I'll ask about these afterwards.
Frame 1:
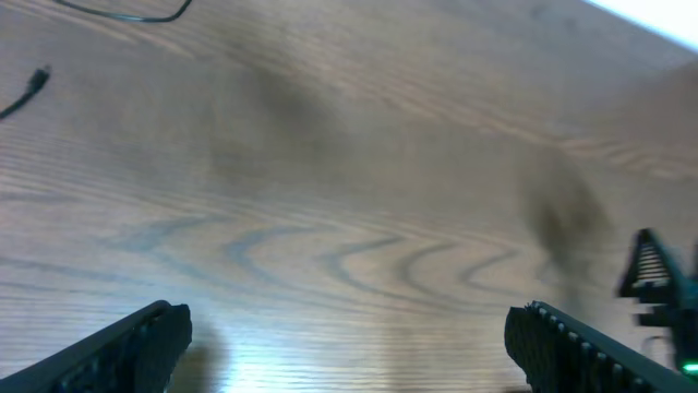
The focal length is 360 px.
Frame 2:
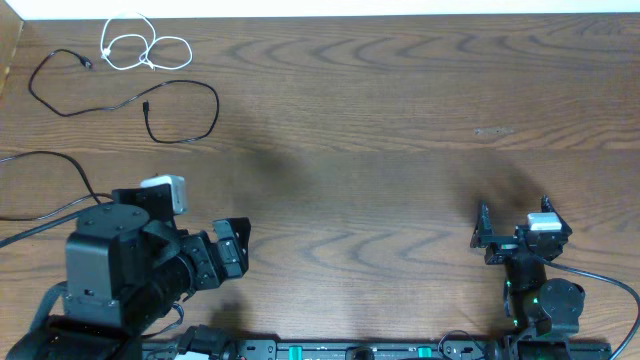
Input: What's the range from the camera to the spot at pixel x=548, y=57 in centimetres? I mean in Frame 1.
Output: 63.4
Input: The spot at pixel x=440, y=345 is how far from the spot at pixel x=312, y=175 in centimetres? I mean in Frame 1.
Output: 27.1
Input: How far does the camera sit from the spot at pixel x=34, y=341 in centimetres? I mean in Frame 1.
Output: 31.4
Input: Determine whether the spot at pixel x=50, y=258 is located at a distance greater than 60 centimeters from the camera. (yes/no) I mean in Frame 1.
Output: No.
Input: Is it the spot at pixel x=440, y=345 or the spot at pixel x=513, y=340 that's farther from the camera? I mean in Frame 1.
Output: spot at pixel x=440, y=345
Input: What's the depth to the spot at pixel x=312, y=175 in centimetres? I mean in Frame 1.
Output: 43.5
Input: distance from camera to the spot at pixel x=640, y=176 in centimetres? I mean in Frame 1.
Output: 66.6
